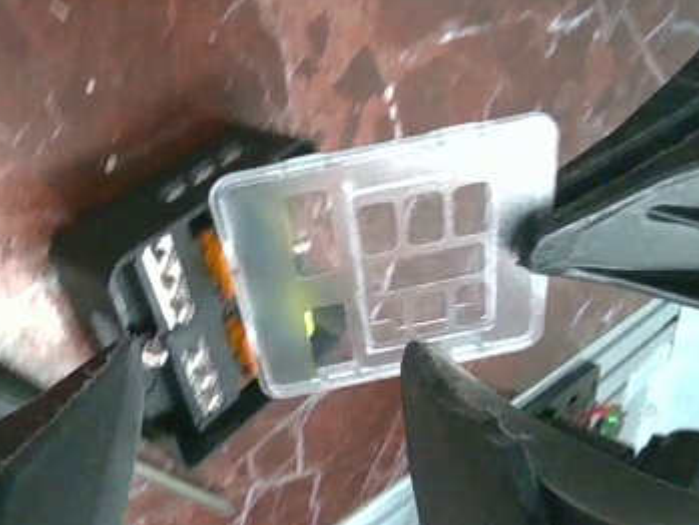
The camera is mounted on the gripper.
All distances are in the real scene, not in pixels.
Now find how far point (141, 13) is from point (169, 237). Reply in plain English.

The straight-line distance between point (169, 237) and point (141, 13) is 2.7 inches.

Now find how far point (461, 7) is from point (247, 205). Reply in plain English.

The straight-line distance between point (247, 205) and point (461, 7) is 8.3 inches.

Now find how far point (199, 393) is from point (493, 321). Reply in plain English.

The straight-line distance between point (493, 321) and point (199, 393) is 3.8 inches.

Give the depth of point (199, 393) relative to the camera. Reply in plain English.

From the viewpoint of this photo, point (199, 393) is 10.0 inches away.

